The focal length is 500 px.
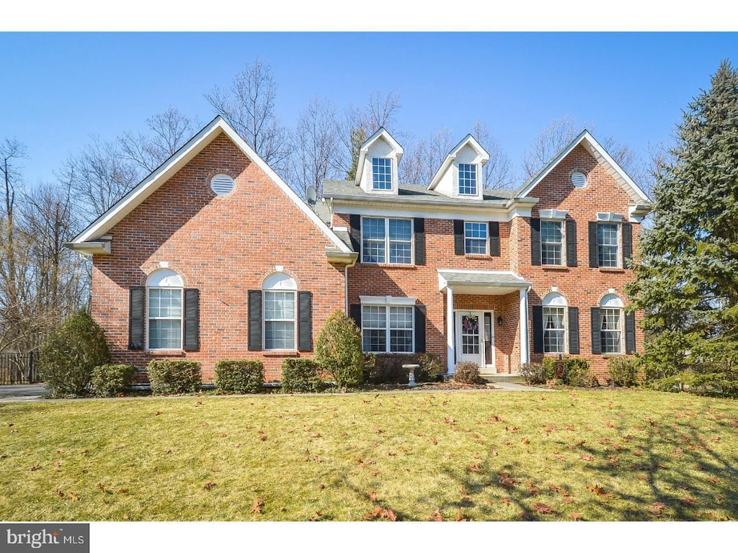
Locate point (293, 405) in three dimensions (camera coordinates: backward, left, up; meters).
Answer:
(-10.26, 1.53, -2.63)

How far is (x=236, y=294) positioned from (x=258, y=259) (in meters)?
1.16

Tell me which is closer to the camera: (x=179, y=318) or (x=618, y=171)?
(x=179, y=318)

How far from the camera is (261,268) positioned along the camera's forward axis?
46.9 ft

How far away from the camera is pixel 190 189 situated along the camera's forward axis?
14.2 metres

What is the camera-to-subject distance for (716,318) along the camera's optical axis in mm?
13211

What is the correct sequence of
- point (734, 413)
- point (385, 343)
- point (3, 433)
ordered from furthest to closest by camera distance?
point (385, 343) → point (734, 413) → point (3, 433)

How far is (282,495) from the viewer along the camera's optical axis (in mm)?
5672

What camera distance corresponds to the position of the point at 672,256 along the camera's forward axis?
47.0ft

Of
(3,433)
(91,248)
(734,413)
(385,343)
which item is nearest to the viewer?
(3,433)

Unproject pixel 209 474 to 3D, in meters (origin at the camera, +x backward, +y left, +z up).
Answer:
(-6.30, 2.00, -2.48)

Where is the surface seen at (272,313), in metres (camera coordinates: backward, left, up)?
(-14.34, 2.76, -1.06)

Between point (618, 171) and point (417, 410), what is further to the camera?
point (618, 171)

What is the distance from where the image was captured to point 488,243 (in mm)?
17828

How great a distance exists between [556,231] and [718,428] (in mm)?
9885

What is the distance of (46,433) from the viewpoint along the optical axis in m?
8.15

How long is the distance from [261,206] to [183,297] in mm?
3356

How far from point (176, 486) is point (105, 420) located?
12.6 ft

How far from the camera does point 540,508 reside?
17.8ft

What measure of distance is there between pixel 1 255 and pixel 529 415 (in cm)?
2397

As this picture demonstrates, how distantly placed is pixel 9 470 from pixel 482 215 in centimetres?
1491

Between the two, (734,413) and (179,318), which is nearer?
(734,413)

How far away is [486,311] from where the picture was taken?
1784 centimetres
